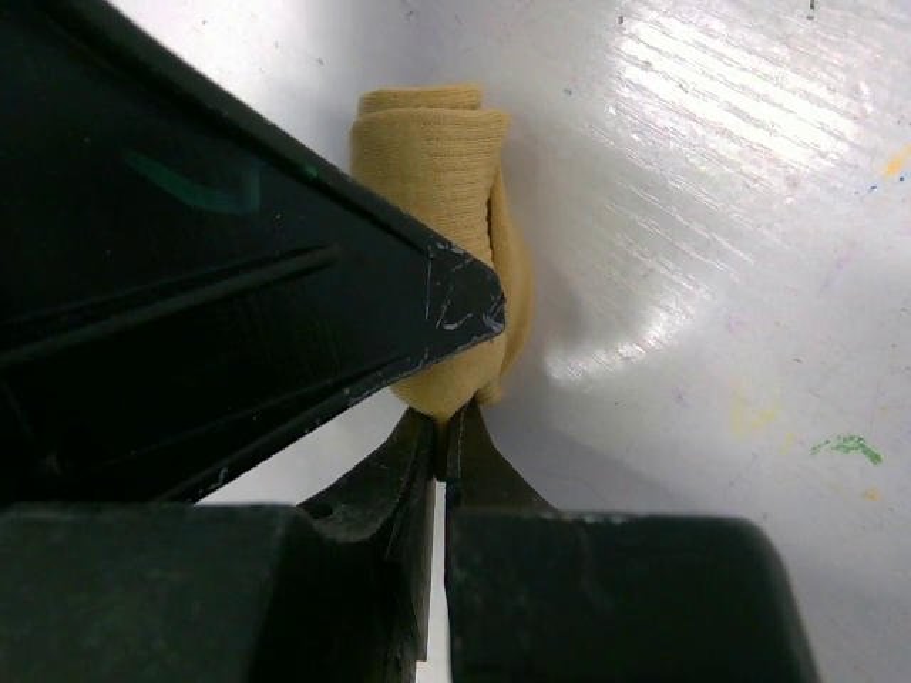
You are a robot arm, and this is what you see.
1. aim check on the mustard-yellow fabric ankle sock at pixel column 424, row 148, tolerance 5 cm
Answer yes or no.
no
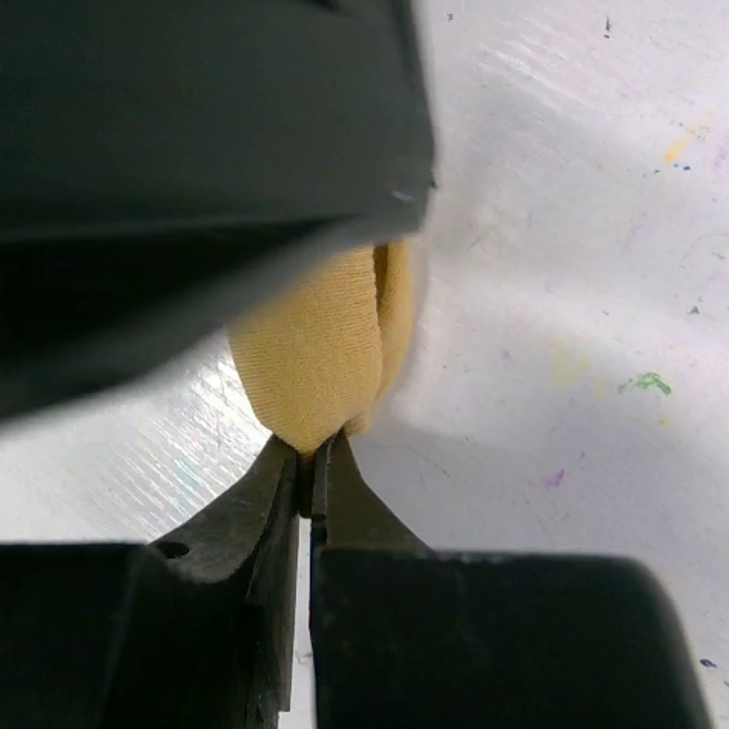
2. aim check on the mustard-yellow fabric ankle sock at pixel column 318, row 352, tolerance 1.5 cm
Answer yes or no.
no
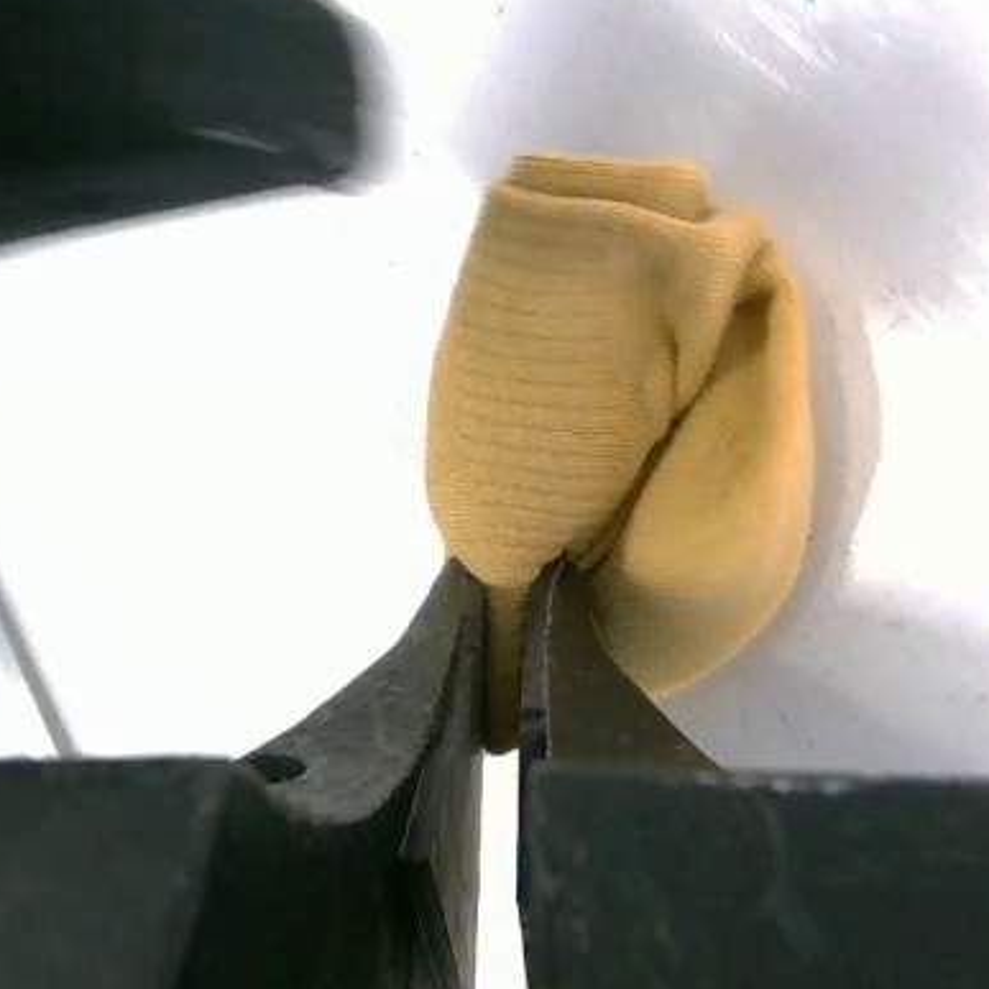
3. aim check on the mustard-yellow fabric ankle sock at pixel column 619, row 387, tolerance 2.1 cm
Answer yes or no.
no
